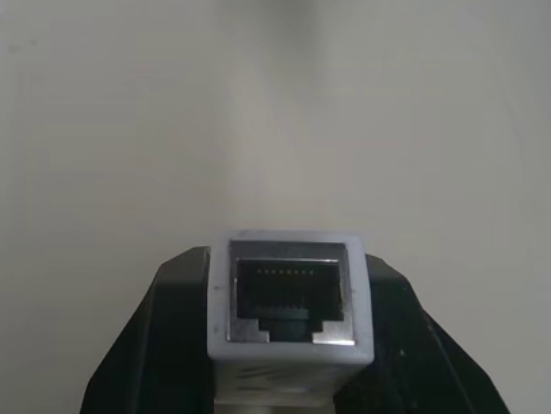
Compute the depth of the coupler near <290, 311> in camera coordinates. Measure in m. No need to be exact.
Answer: Approximately 0.07 meters
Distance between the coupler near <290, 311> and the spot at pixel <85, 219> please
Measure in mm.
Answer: Approximately 51 millimeters
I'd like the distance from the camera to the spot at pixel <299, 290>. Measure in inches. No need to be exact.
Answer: Approximately 3 inches
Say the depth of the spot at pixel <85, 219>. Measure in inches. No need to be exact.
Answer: Approximately 4 inches
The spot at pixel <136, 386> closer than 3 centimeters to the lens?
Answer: Nope
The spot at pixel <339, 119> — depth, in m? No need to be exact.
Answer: Approximately 0.12 meters
